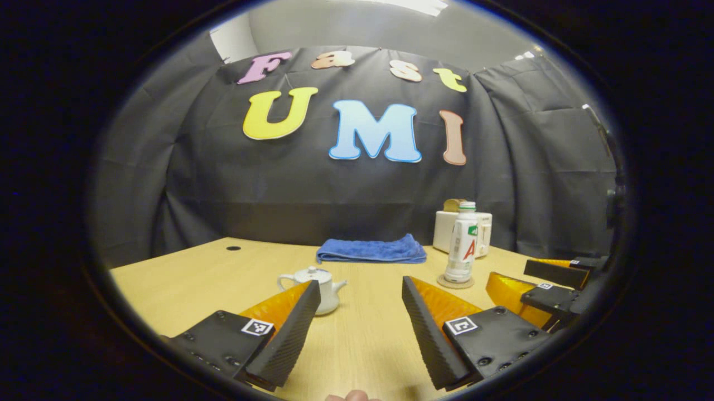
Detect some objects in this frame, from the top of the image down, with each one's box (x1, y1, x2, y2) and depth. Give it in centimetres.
1. colorful letter cutout: [243, 87, 318, 140], 65.7 cm
2. colorful letter cutout: [329, 100, 422, 163], 71.9 cm
3. colorful letter cutout: [439, 110, 466, 165], 73.8 cm
4. white bottle: [444, 202, 479, 283], 34.0 cm
5. white toaster: [432, 211, 493, 258], 63.3 cm
6. blue towel: [317, 234, 426, 264], 57.1 cm
7. white teapot: [277, 266, 347, 315], 26.0 cm

